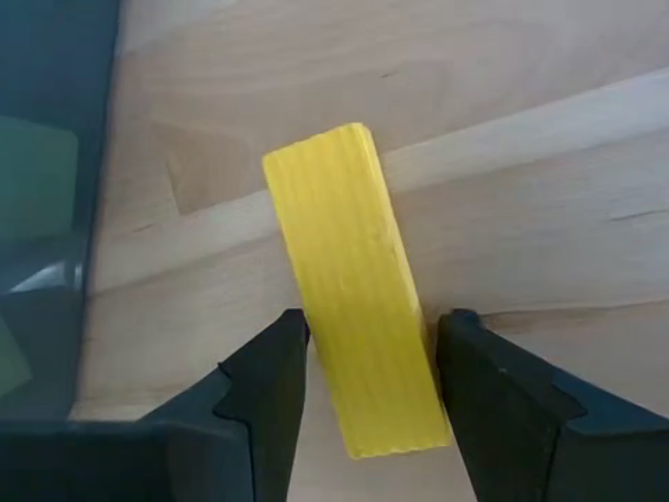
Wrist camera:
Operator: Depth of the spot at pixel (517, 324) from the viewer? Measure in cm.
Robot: 10.1 centimetres from the camera.
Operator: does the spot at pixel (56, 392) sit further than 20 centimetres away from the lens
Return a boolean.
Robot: False
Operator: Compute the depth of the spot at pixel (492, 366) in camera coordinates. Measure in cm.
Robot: That's 7.6 centimetres.
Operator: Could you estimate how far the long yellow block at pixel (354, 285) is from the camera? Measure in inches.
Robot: Maybe 3.9 inches.
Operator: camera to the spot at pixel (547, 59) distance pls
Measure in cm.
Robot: 9.4 centimetres.
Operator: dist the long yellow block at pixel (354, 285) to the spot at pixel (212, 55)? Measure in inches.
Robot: Around 2.6 inches.
